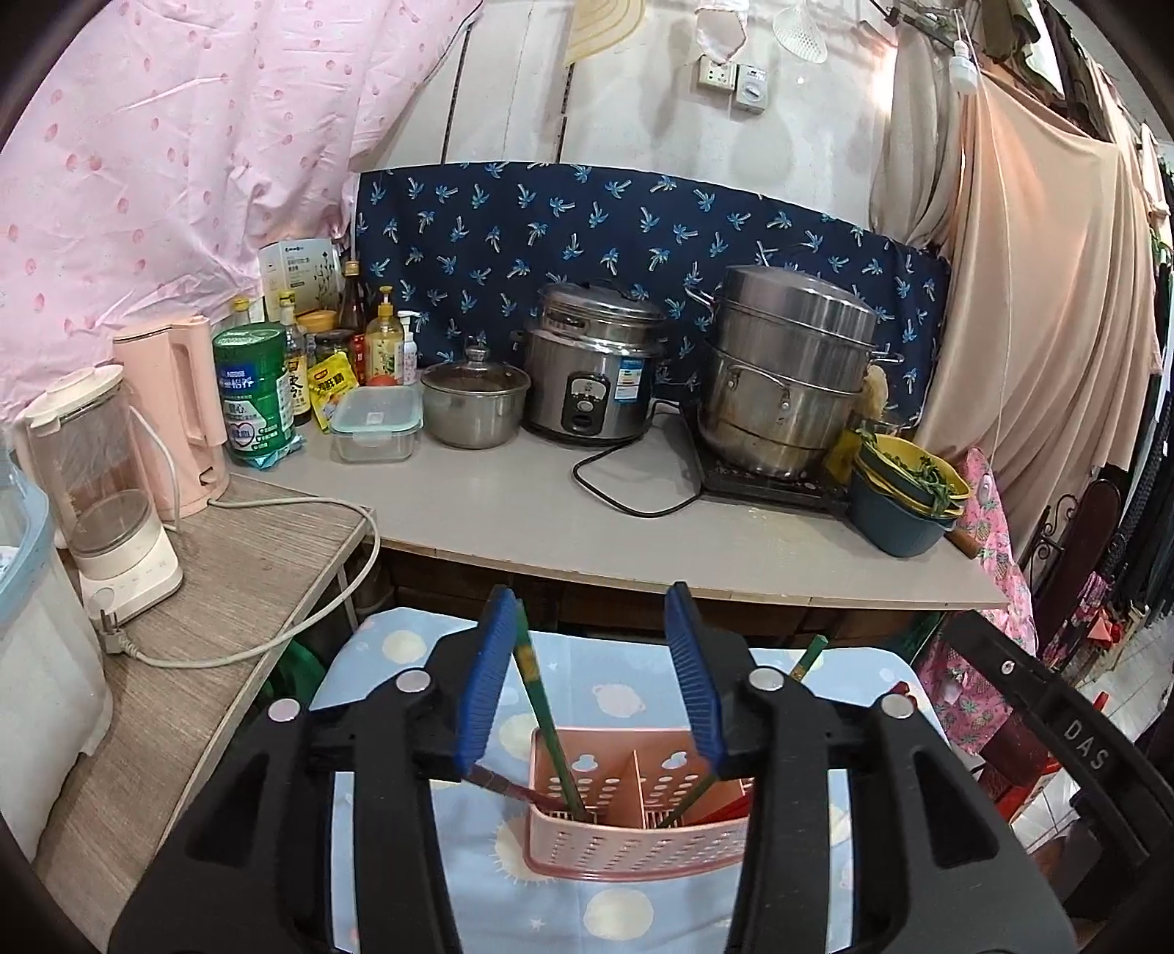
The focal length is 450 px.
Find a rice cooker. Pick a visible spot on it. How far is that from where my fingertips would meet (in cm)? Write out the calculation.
Where the fingertips would meet: pixel (587, 593), depth ≈ 13.1 cm
Rice cooker: pixel (593, 343), depth ≈ 69.8 cm
Ahead = object depth - fingertip depth = 69.8 - 13.1 = 56.7 cm
Right of the fingertips ≈ 0.7 cm
Down from the fingertips ≈ -24.6 cm
Distance = √(ahead² + right² + down²) = √(56.7² + 0.7² + (-24.6)²) = 61.8 cm
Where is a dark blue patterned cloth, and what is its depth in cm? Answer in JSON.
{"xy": [467, 240], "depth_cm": 88.2}
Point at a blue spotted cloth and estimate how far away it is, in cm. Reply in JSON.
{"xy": [601, 684], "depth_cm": 41.2}
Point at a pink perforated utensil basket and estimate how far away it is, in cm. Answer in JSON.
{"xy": [625, 839], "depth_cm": 18.2}
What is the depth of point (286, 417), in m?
0.591
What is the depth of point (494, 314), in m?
0.980
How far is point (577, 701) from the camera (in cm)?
39.1
